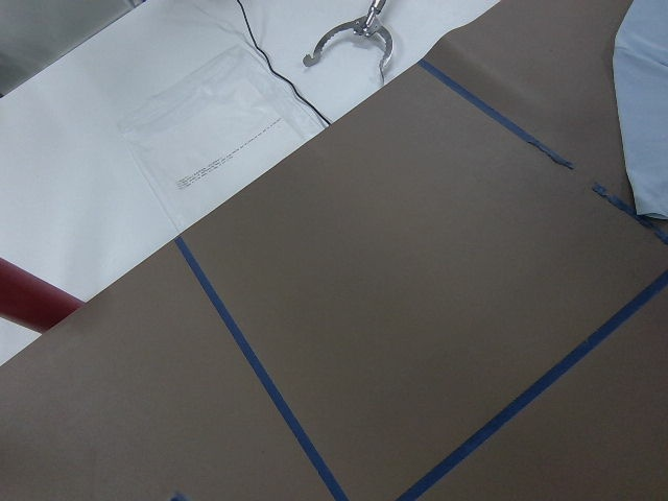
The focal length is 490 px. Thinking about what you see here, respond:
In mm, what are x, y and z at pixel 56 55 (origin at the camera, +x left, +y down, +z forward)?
(640, -455, 1114)

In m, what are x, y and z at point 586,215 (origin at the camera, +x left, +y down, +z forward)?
(-0.264, -0.040, 0.509)

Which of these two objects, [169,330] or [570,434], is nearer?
[570,434]

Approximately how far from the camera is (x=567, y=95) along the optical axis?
0.582 m

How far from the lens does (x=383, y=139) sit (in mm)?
614

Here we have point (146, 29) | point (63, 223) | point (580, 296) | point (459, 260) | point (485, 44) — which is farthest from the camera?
point (146, 29)

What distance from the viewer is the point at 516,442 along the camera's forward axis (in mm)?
431

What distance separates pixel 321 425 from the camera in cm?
47.4

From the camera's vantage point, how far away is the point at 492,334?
0.477m

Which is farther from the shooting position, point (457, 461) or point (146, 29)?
point (146, 29)

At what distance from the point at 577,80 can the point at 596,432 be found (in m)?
0.407

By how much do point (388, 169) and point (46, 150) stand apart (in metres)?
0.694

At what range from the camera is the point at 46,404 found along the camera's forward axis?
0.551m

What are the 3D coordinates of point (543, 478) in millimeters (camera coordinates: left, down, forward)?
(-179, 193, 414)

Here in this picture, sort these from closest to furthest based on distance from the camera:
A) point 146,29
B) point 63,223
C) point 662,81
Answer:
point 662,81
point 63,223
point 146,29

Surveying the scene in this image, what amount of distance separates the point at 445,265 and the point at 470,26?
36.3 centimetres

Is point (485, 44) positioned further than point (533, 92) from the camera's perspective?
Yes

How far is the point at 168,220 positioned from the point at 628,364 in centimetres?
64.4

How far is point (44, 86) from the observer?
100.4cm

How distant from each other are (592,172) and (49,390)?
25.90 inches

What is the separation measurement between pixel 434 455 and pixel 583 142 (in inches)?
14.91

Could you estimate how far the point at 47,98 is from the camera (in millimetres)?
982

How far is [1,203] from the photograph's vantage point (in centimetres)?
87.8
